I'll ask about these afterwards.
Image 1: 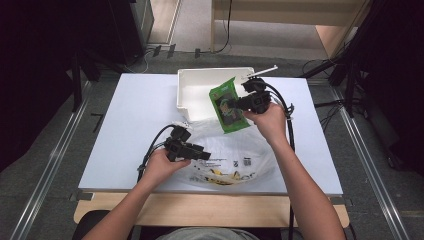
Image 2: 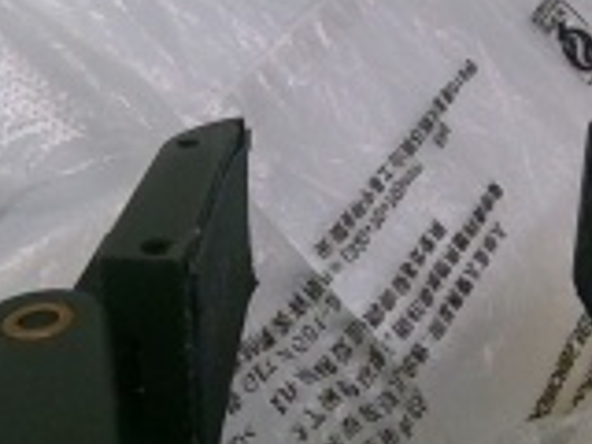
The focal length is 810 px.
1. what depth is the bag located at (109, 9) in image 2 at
Around 0.137 m.
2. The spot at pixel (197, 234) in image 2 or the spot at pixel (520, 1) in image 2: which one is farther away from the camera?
Looks like the spot at pixel (520, 1) in image 2.
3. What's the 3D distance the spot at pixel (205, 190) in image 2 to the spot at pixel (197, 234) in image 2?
It comes to 0.009 m.
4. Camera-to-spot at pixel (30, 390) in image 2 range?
I'd say 0.065 m.
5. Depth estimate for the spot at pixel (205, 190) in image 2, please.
The depth is 0.088 m.
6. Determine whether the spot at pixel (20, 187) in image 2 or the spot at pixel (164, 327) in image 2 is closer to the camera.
The closer one is the spot at pixel (164, 327) in image 2.
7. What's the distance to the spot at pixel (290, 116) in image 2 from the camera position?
It's 0.147 m away.
